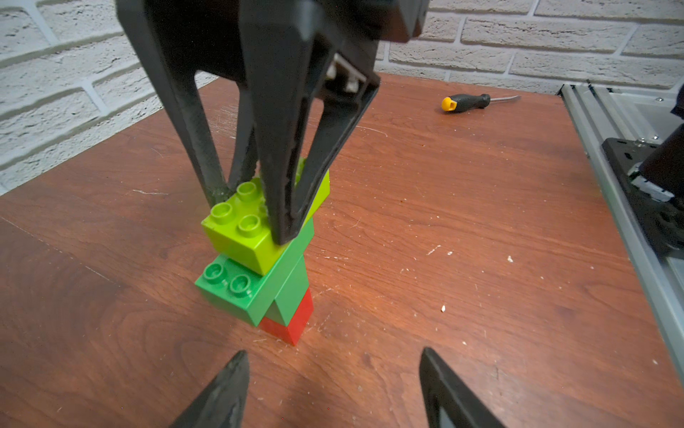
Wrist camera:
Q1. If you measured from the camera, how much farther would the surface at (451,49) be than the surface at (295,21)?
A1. Approximately 18.1 inches.

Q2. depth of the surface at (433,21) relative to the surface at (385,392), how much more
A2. 13.1 inches, approximately.

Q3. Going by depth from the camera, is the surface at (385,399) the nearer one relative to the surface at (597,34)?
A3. yep

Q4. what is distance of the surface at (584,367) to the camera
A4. That's 6.7 inches.

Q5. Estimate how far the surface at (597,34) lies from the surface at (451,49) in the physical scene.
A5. About 9.3 inches.

